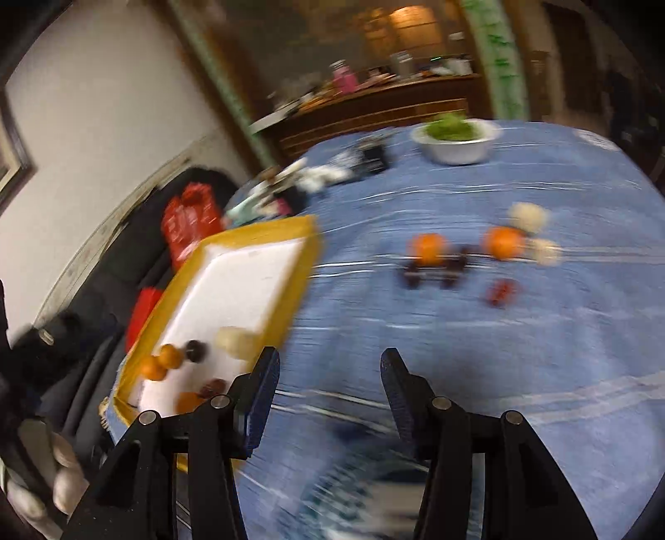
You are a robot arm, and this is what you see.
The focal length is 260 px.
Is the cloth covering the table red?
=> No, it's blue.
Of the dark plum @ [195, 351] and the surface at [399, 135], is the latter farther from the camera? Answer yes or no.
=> yes
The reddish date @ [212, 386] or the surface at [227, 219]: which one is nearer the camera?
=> the reddish date @ [212, 386]
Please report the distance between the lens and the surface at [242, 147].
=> 143.9 cm
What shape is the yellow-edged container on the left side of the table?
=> It is rectangular.
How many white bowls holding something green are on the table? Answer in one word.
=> One
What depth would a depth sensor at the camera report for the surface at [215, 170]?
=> 128.8 cm
